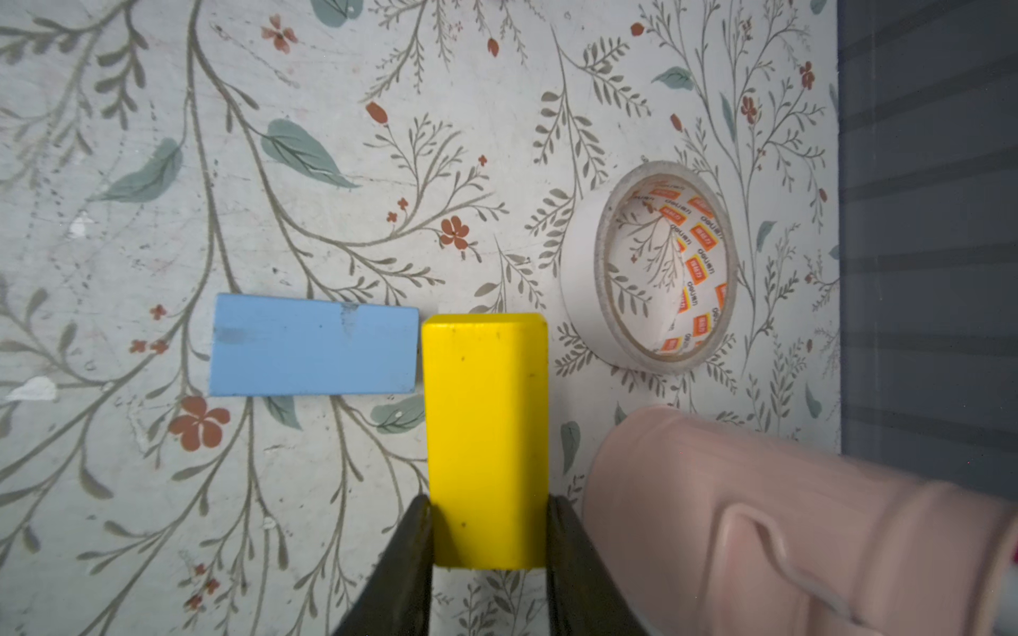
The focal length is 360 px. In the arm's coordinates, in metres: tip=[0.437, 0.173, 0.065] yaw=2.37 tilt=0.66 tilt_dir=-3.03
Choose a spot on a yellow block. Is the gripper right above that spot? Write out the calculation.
Yellow block: pixel (485, 407)
Where the gripper would land: (495, 515)
Offset right in the picture ≈ -0.007 m
Offset up in the picture ≈ 0.029 m
Picture right, in the arm's axes = (cos(yaw), sin(yaw)) = (cos(2.37), sin(2.37)) = (-0.717, 0.697)
Picture up, in the arm's axes = (-sin(yaw), cos(yaw)) = (-0.697, -0.717)
Move = offset right · picture right + offset up · picture up = -0.007 · (-0.717, 0.697) + 0.029 · (-0.697, -0.717) = (-0.015, -0.026) m
Target = tip + move = (0.437, 0.173) + (-0.015, -0.026) = (0.422, 0.147) m
Length of the move = √((-0.015)² + (-0.026)²) = 0.030 m
Lined up (within 0.02 m)? 0.030 ≥ 0.02, so no
